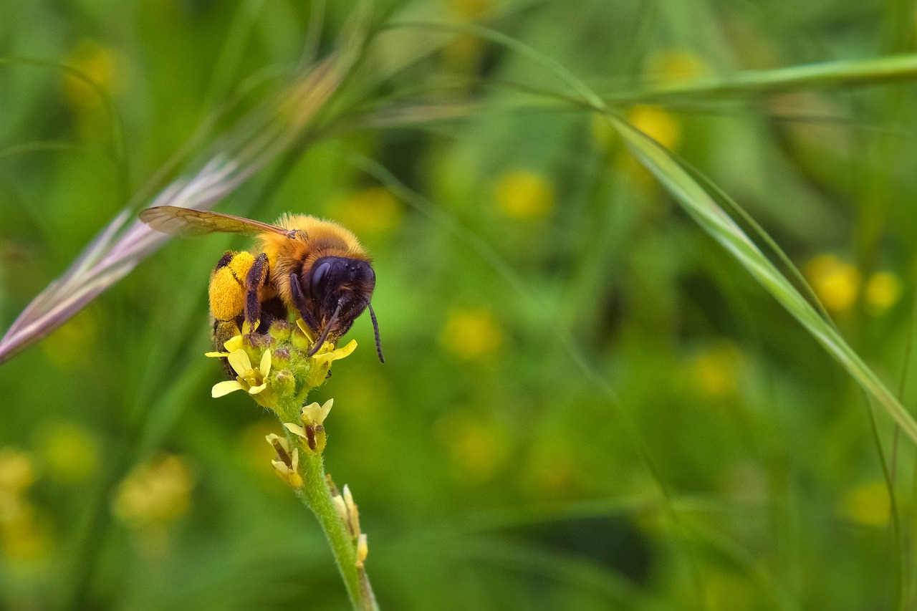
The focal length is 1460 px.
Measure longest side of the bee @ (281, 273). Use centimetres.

1.3 centimetres

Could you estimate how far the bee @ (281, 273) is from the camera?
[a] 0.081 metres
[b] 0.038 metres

[a] 0.081 metres

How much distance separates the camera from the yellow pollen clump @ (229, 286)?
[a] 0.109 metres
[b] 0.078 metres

[b] 0.078 metres

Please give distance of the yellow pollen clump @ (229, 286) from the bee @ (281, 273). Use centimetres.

0.4 centimetres

